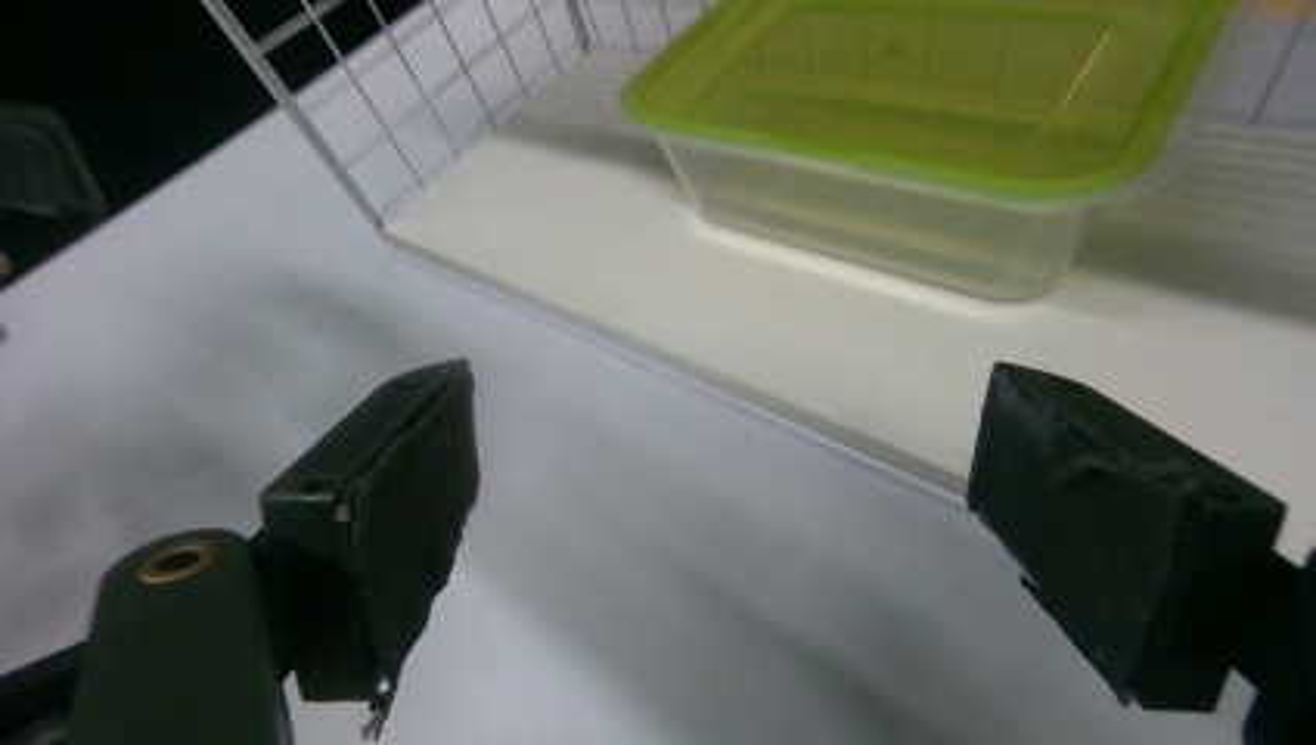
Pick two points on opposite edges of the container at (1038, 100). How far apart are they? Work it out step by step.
Real size ≈ 13.8 cm
Opposite edges: (665, 149), (1184, 149)
Size in pixels = 1184 - 665 = 519 px
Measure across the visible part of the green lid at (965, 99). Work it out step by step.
Real size ≈ 14.7 cm
Opposite edges: (625, 99), (1184, 99)
Size in pixels = 1184 - 625 = 559 px
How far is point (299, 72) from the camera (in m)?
0.522
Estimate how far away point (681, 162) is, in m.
0.228
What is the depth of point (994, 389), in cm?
9.2
